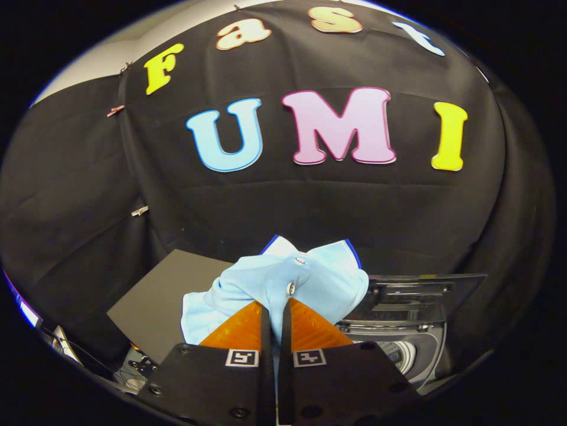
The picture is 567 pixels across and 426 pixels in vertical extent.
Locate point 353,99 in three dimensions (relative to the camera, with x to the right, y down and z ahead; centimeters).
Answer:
(22.6, -41.7, 47.3)

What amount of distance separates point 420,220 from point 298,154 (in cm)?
57.6

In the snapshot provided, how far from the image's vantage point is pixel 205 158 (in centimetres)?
75.1

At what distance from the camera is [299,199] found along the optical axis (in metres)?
0.74

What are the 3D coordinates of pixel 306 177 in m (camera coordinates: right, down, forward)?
(0.084, -0.151, 0.686)

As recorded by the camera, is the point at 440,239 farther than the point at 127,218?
No

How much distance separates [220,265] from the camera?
1.422 ft

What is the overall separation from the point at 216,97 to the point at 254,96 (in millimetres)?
166

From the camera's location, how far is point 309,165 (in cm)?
65.6

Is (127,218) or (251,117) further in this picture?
(127,218)

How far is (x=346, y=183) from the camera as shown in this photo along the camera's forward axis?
0.65m

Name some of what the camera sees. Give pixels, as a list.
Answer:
- washing machine [410, 349]
- light blue shirt [286, 284]

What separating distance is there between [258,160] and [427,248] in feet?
2.84

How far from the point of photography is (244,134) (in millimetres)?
649

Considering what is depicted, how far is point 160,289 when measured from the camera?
14.12 inches

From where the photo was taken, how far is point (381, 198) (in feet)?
2.09

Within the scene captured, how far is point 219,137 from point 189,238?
2.480ft

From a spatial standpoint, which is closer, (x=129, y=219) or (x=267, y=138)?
(x=267, y=138)
